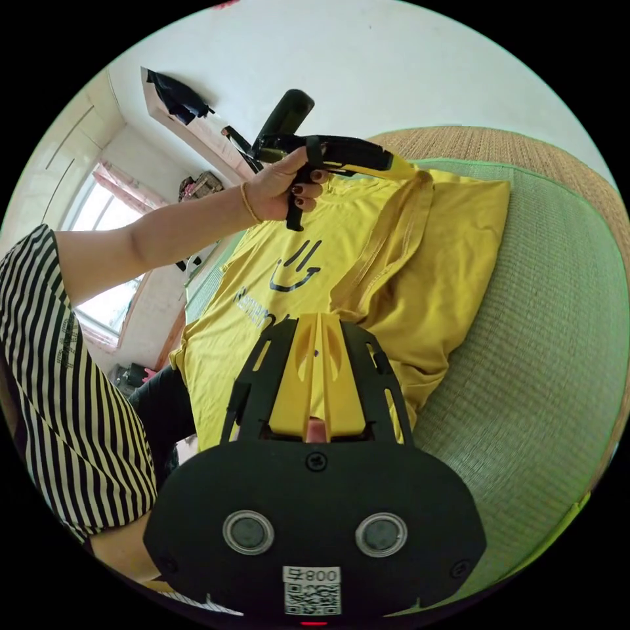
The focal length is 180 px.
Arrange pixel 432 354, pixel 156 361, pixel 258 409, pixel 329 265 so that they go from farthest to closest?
pixel 156 361, pixel 329 265, pixel 432 354, pixel 258 409

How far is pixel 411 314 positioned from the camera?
0.19m

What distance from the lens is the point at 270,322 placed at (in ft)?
1.11

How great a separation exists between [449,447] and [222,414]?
37.4 cm

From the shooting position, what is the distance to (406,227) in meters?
0.24

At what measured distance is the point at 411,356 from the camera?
16.9 cm

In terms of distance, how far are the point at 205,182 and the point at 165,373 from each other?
9.126ft

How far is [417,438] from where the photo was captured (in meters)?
0.14

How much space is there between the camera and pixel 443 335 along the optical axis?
160mm

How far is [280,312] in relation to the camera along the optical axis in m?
0.34

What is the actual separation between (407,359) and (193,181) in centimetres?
352.3

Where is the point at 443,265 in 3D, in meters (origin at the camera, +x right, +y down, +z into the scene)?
(0.159, -0.068, 0.194)

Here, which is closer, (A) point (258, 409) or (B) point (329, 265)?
(A) point (258, 409)

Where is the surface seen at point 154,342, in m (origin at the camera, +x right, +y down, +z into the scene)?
(-3.548, 0.500, 3.072)

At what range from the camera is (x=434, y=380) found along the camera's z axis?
148mm

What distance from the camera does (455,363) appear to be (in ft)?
0.50

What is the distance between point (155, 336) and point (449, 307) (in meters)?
4.64

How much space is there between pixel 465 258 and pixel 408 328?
0.390ft

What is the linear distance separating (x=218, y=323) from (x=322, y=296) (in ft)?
1.22

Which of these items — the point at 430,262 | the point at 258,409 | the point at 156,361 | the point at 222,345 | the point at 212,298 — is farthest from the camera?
the point at 156,361

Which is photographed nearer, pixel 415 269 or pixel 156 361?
pixel 415 269

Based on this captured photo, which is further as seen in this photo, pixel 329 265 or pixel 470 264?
pixel 329 265

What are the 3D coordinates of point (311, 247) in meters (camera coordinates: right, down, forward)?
(-0.013, -0.162, 0.394)
